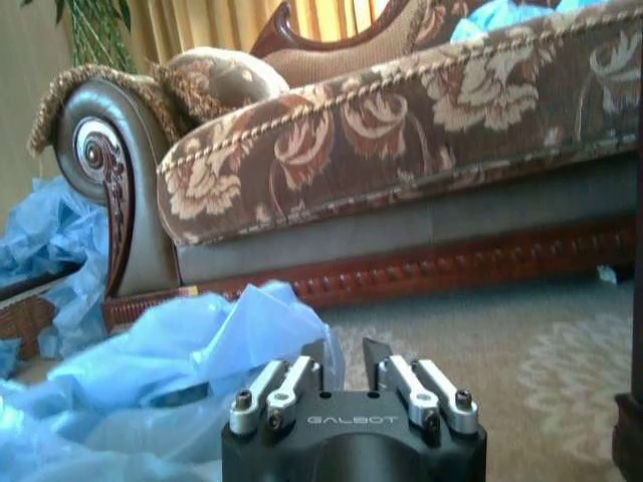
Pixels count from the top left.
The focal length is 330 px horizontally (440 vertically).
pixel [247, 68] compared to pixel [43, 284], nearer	pixel [247, 68]
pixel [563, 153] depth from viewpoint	0.593 m
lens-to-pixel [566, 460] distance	0.438 m
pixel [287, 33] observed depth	1.614 m
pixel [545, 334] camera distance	0.666 m
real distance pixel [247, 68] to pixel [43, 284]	0.995 m
